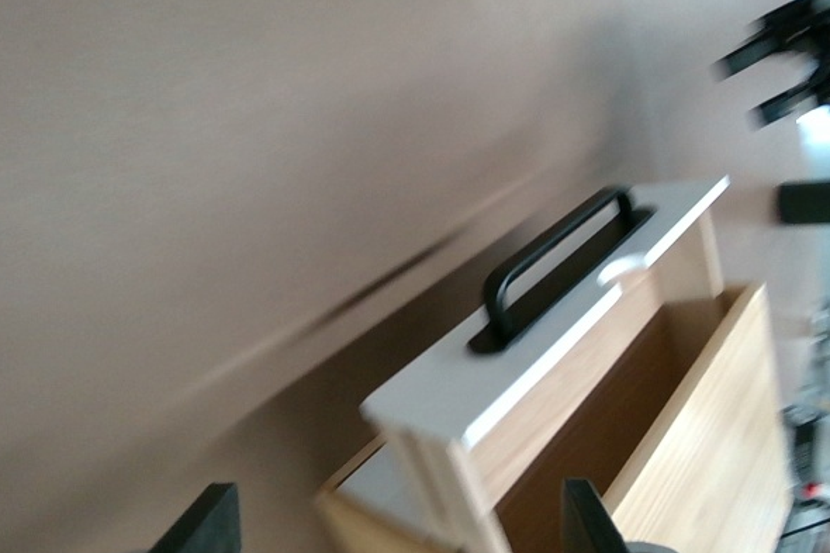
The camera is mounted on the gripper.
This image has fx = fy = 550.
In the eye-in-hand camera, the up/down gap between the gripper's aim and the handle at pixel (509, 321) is 29 millimeters up.
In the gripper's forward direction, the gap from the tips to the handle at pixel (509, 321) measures 145 millimeters.
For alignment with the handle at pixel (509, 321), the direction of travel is right.
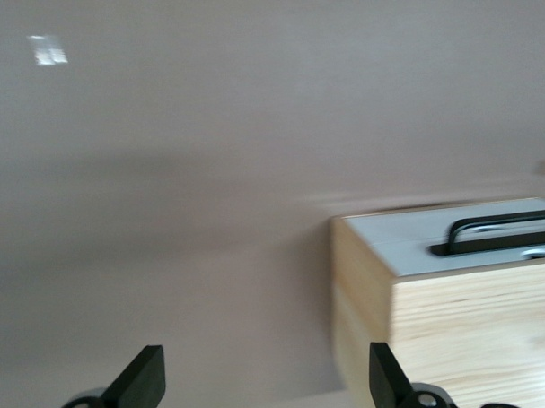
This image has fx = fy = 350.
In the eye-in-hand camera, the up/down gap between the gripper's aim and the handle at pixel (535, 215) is 47 millimeters up.
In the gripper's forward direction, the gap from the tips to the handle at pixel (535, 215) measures 218 millimeters.
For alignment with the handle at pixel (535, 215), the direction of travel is right.
